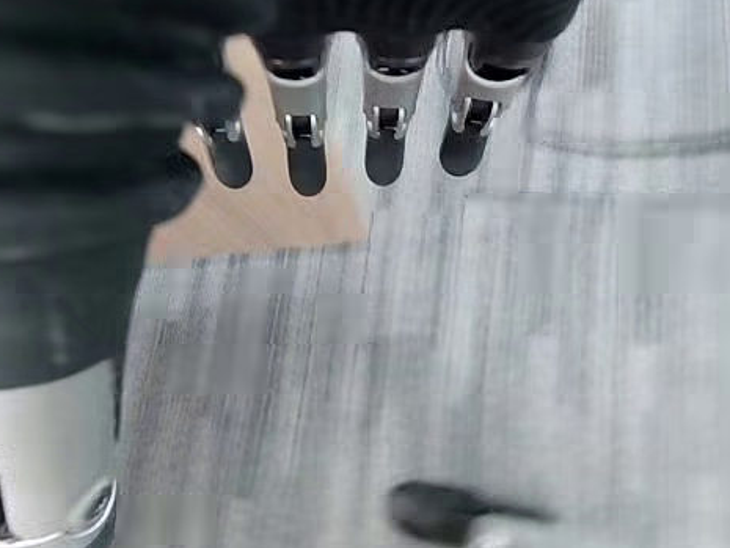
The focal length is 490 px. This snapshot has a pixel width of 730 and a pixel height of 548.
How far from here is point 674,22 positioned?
0.645 metres

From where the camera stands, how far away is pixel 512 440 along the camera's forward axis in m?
0.533

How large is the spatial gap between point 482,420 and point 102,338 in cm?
52.7

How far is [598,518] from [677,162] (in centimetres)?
38.9

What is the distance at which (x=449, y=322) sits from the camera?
0.573 metres

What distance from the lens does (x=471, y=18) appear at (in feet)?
0.235

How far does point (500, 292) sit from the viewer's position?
0.579 m

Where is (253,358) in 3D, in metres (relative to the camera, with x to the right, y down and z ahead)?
(-0.132, 0.101, 0.571)

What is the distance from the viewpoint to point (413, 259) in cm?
59.5

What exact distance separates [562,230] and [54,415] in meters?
0.601

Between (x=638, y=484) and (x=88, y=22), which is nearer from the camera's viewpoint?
(x=88, y=22)

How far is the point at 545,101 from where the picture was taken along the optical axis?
2.103ft

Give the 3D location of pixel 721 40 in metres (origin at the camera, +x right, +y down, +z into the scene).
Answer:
(0.402, -0.266, 0.631)

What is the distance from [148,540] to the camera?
20.39 inches

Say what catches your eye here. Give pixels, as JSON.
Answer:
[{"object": "carpet", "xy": [569, 300]}]

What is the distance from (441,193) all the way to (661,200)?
23.1cm

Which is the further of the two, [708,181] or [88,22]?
[708,181]

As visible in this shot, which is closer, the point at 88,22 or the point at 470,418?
the point at 88,22
